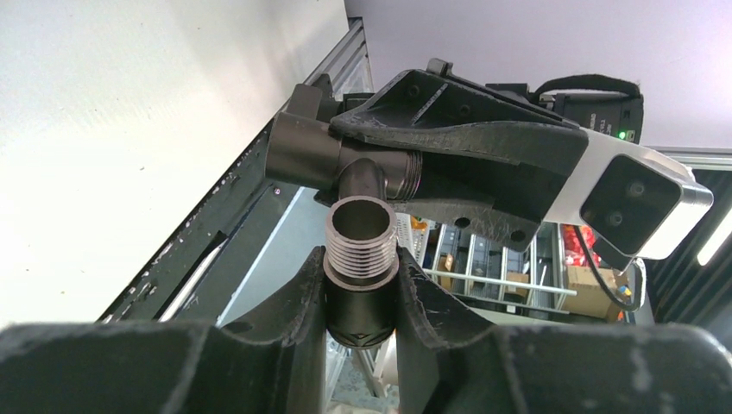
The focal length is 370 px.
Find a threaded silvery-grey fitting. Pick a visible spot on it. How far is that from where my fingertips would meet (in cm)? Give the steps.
Where the fingertips would meet: at (364, 252), depth ≈ 14.9 cm
Threaded silvery-grey fitting: at (362, 263), depth ≈ 11.0 cm
Ahead = object depth − fingertip depth = 11.0 − 14.9 = -3.9 cm
Right of the fingertips ≈ 0.0 cm
Down from the fingertips ≈ -0.1 cm
Total distance = √(ahead² + right² + down²) = √((-3.9)² + 0.0² + (-0.1)²) = 3.9 cm
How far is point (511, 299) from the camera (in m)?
4.336
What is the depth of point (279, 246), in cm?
54.5
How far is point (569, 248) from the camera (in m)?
4.292
